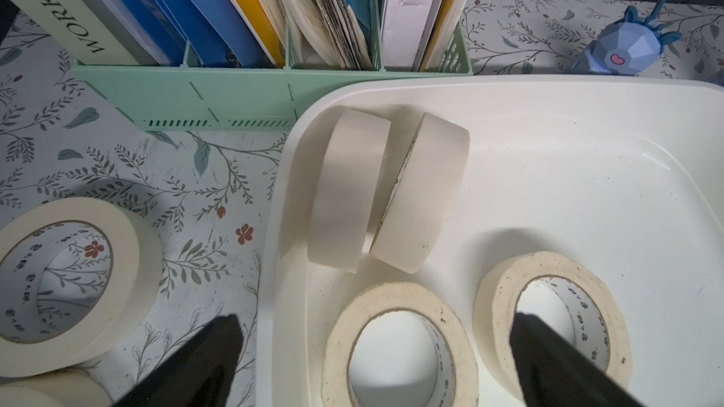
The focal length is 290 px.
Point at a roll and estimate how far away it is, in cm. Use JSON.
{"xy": [59, 287], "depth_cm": 24.2}
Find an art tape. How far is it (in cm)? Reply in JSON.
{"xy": [351, 171], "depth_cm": 18.4}
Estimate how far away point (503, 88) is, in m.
0.253
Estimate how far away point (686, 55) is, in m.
0.418
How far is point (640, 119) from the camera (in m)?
0.306
